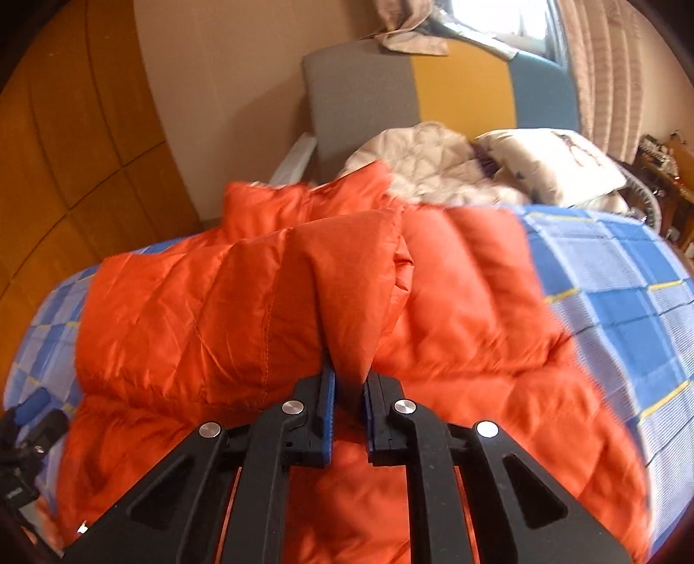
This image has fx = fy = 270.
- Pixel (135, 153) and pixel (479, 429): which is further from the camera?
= pixel (135, 153)
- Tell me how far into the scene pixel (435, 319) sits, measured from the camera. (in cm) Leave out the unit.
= 17.8
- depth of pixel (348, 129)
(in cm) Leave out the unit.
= 80.9
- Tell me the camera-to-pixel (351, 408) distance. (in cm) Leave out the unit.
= 10.5
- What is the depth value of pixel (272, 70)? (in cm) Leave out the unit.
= 89.1
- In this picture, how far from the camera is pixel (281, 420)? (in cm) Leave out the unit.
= 7.1
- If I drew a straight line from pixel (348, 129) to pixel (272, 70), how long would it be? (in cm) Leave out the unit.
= 58.1
